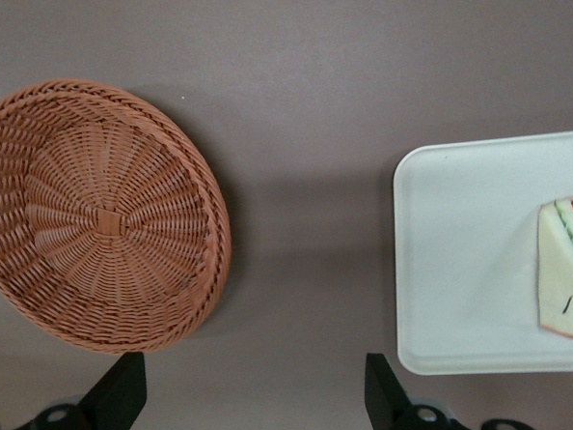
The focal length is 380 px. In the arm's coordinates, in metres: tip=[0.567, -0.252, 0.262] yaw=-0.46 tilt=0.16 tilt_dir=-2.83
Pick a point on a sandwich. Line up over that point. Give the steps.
Sandwich: at (567, 280)
Where the gripper would land: (301, 219)
Error right in the picture ≈ 0.258 m
Error up in the picture ≈ -0.045 m
Picture right, in the arm's axes = (cos(yaw), sin(yaw)) = (cos(-0.46), sin(-0.46)) = (0.896, -0.444)
Picture up, in the arm's axes = (-sin(yaw), cos(yaw)) = (0.444, 0.896)
Move = error right · picture right + error up · picture up = 0.258 · (0.896, -0.444) + (-0.045) · (0.444, 0.896) = (0.211, -0.155) m
Goal = tip + move = (0.567, -0.252) + (0.211, -0.155) = (0.778, -0.407) m
Distance to move = √(0.211² + (-0.155)²) = 0.262 m
Already lined up (within 0.02 m)? 0.262 ≥ 0.02, so no
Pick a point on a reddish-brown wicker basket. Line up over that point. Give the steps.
Reddish-brown wicker basket: at (100, 213)
Where the gripper would land: (301, 219)
Error right in the picture ≈ -0.224 m
Error up in the picture ≈ 0.007 m
Picture right, in the arm's axes = (cos(yaw), sin(yaw)) = (cos(-0.46), sin(-0.46)) = (0.896, -0.444)
Picture up, in the arm's axes = (-sin(yaw), cos(yaw)) = (0.444, 0.896)
Move = error right · picture right + error up · picture up = -0.224 · (0.896, -0.444) + 0.007 · (0.444, 0.896) = (-0.198, 0.106) m
Goal = tip + move = (0.567, -0.252) + (-0.198, 0.106) = (0.369, -0.146) m
Distance to move = √((-0.198)² + 0.106²) = 0.225 m
Already lined up (within 0.02 m)? 0.225 ≥ 0.02, so no
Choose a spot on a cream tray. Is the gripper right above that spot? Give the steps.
Cream tray: at (458, 261)
Where the gripper would land: (301, 219)
Error right in the picture ≈ 0.171 m
Error up in the picture ≈ -0.044 m
Picture right, in the arm's axes = (cos(yaw), sin(yaw)) = (cos(-0.46), sin(-0.46)) = (0.896, -0.444)
Picture up, in the arm's axes = (-sin(yaw), cos(yaw)) = (0.444, 0.896)
Move = error right · picture right + error up · picture up = 0.171 · (0.896, -0.444) + (-0.044) · (0.444, 0.896) = (0.134, -0.115) m
Goal = tip + move = (0.567, -0.252) + (0.134, -0.115) = (0.701, -0.367) m
Distance to move = √(0.134² + (-0.115)²) = 0.177 m
Lined up (within 0.02 m)? 0.177 ≥ 0.02, so no
